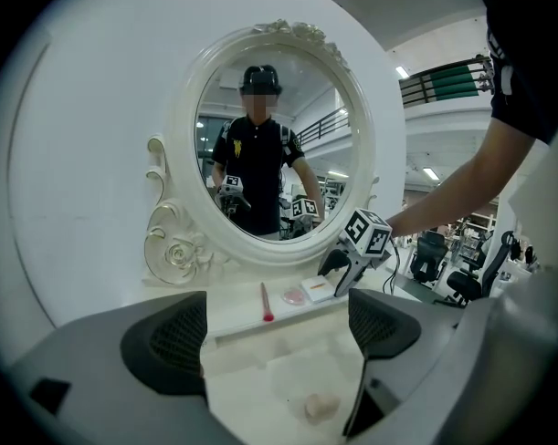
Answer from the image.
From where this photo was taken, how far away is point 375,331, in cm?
approximately 6.5 cm

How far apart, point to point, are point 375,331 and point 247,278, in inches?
approximately 12.1 in

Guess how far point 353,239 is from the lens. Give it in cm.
approximately 26.2 cm

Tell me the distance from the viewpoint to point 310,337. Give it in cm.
approximately 27.0 cm

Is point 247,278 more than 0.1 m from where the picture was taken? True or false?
true

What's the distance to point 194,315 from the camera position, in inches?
approximately 3.1 in

